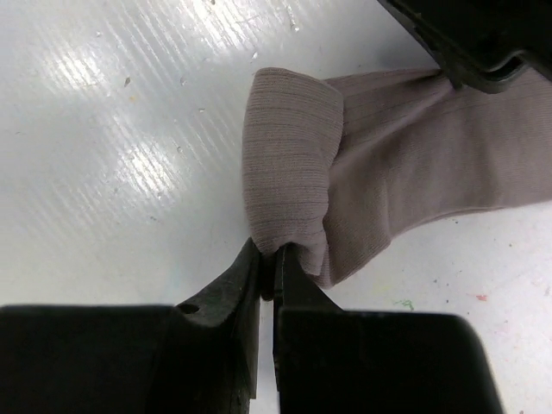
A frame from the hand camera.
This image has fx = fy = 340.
fingertips to the grey ribbed sock, forward component along the gripper's axis only? Report lengths in centimetres. Approximately 3.5 cm.
What left-right shift would put the TCP in line with the grey ribbed sock? Report lengths in centimetres. That's 3.9 cm right.
